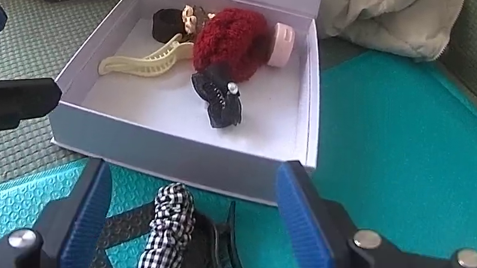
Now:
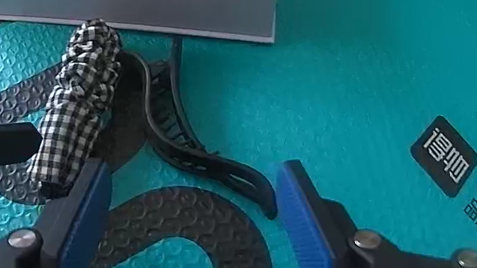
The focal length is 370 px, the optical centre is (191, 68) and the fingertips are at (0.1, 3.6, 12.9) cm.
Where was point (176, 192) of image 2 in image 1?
out of view
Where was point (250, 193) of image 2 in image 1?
out of view
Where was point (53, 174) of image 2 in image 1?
out of view
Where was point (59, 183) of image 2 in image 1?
out of view
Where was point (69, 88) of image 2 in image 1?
[165, 238]
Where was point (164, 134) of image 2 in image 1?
out of view
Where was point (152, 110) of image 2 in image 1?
[218, 254]
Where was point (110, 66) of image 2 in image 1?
[189, 221]
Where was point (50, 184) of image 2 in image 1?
out of view
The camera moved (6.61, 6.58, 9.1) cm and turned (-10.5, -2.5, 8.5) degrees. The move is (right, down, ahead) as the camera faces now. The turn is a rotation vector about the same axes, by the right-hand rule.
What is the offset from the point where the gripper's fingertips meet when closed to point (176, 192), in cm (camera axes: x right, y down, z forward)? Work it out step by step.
In image 1: out of view, so can't triangulate
Estimated depth ≈ 16.7 cm
Right of the camera ≈ -0.7 cm
Down from the camera ≈ 5.8 cm
From the fingertips = (right, down, depth) - fingertips = (-0.7, 5.8, 16.7) - (0.1, 3.6, 12.9) = (-0.8, 2.2, 3.8) cm
If I closed now, would that point be between the fingertips? no
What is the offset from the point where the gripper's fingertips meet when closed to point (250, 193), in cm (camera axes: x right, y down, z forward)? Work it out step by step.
In image 1: out of view, so can't triangulate
Estimated depth ≈ 15.8 cm
Right of the camera ≈ 2.7 cm
Down from the camera ≈ 5.6 cm
From the fingertips = (right, down, depth) - fingertips = (2.7, 5.6, 15.8) - (0.1, 3.6, 12.9) = (2.6, 2.0, 2.9) cm
If I closed now, would that point be between the fingertips? no
